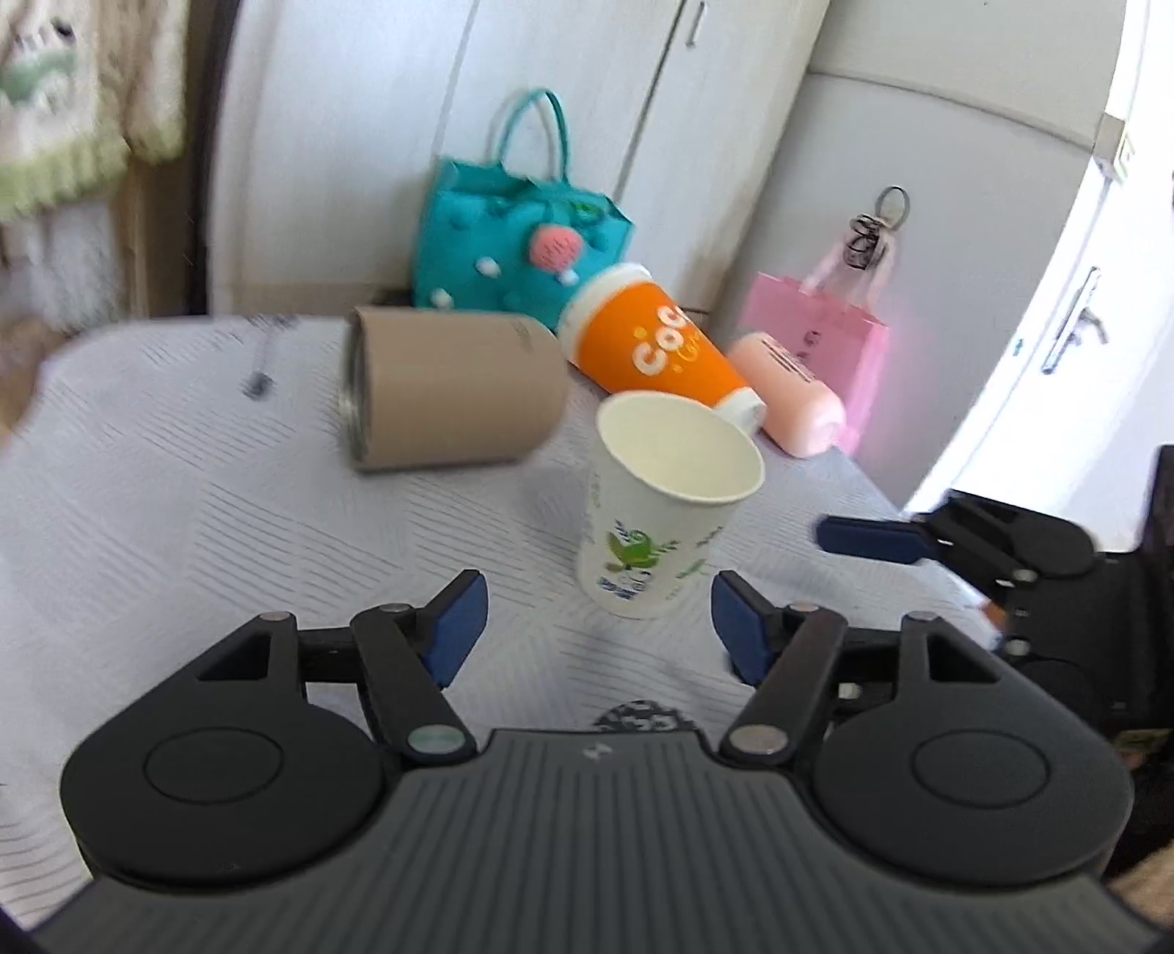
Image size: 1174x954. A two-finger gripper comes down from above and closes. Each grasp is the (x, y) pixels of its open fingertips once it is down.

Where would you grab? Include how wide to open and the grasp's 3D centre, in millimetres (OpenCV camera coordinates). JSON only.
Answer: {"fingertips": [[558, 454], [746, 550]], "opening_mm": 90, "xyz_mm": [25, 21, 228]}

